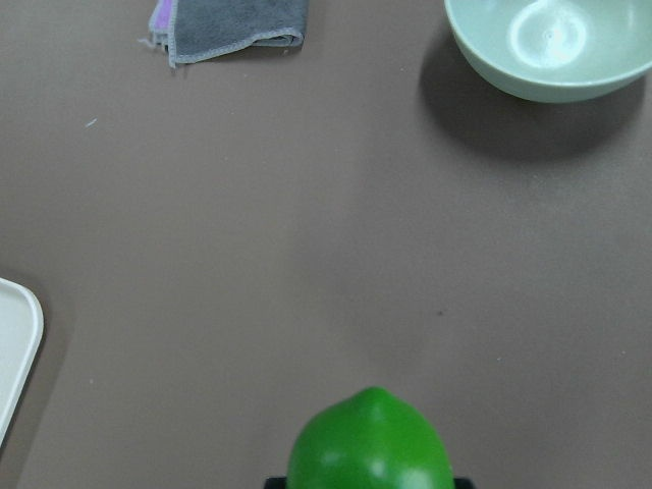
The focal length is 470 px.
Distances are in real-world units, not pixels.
So how far is the spot at pixel (x=438, y=422) from the spot at pixel (x=166, y=454)? Roughly is fine. Just about 17cm.
How far is the spot at pixel (x=506, y=269) from me, looking through this camera? Roughly is fine. It's 28cm away.
How far is it from the spot at pixel (x=277, y=219) over to the spot at pixel (x=483, y=402)? Roughly is fine. Approximately 17cm.
Tell me how far into the scene the spot at pixel (x=359, y=322) sits, measured from the camera. Roughly is fine. I'd say 29cm.
